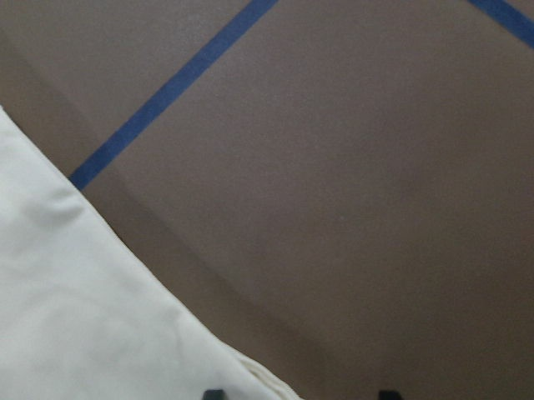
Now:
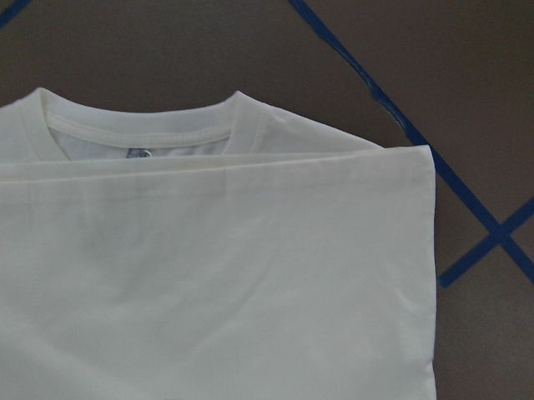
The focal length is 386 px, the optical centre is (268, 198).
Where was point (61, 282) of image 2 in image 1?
out of view
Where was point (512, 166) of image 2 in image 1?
out of view
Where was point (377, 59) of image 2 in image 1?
out of view
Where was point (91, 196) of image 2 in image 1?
out of view
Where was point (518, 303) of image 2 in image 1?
out of view
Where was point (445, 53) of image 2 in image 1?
out of view
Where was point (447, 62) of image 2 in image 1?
out of view
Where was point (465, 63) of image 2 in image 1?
out of view
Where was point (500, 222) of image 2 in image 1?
out of view
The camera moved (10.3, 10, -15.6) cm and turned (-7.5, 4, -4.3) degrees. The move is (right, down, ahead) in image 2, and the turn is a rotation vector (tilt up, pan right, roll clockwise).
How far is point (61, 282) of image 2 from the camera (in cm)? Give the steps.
In image 1: out of view, so can't triangulate
Depth by eye ~ 30.7 cm
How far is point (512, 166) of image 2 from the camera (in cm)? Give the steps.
In image 1: out of view, so can't triangulate
Depth by eye ~ 29.6 cm
